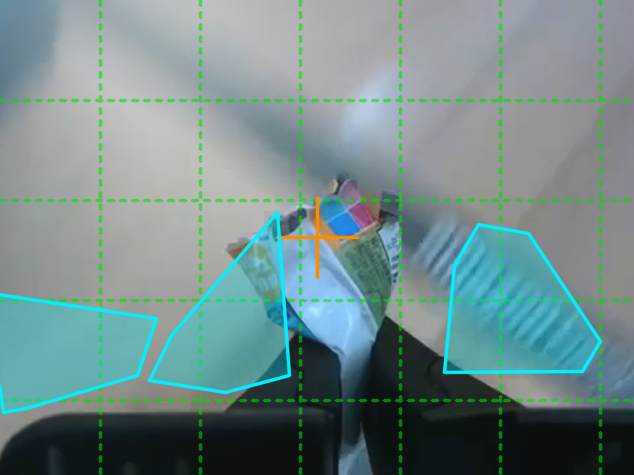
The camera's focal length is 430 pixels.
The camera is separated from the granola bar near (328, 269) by 87mm.
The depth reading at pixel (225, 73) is 149mm.
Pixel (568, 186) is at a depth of 162mm.
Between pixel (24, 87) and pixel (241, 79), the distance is 71mm.
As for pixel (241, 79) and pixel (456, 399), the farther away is pixel (241, 79).
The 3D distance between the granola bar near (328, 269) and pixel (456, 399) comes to 35mm.
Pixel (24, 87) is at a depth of 136mm.
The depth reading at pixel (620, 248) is 160mm.
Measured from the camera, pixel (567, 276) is 153mm away.
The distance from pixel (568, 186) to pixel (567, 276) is 34mm.
